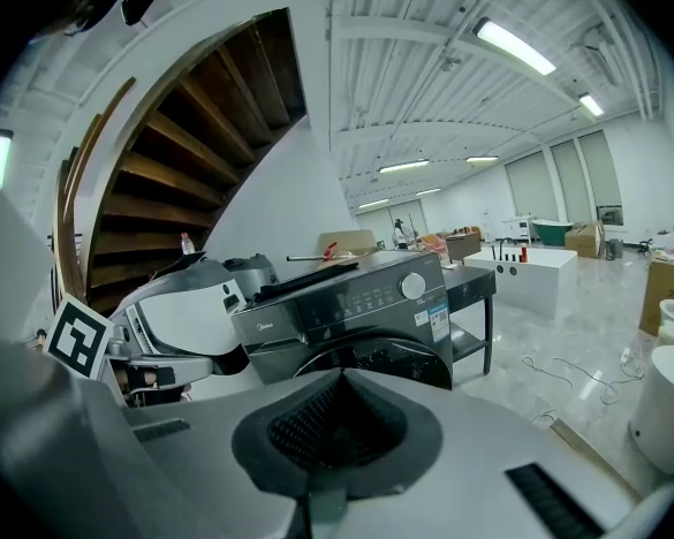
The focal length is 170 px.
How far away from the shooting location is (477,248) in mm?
3554

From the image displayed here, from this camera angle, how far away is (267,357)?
0.43 meters

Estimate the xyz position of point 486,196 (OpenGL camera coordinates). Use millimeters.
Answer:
(5160, 2643, -4725)

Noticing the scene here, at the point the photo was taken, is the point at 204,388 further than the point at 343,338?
Yes

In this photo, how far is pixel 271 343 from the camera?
42.8cm

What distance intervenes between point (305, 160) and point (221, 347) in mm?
1985

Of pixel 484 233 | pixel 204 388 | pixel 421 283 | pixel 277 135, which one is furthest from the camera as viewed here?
pixel 484 233

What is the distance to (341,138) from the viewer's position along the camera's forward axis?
236.5cm

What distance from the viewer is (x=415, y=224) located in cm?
599.8

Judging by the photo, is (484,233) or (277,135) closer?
(277,135)

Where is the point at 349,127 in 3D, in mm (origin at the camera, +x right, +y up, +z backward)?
(181, 2165, -2262)

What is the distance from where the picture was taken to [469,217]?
5573 millimetres

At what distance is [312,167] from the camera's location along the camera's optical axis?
1.86 m

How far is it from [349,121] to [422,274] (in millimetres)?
2747

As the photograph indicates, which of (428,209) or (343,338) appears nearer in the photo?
(343,338)

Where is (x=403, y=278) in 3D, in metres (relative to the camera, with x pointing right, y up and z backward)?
(0.168, -0.021, -0.421)

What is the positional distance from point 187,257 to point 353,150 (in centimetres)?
332.0

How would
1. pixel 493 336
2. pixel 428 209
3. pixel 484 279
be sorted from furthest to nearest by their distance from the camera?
pixel 428 209, pixel 493 336, pixel 484 279

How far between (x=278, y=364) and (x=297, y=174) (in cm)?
194.9

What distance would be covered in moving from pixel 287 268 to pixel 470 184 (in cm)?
712.5

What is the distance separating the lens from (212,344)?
589 millimetres

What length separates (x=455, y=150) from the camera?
352.2 centimetres

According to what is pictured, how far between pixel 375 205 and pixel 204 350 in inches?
239.41
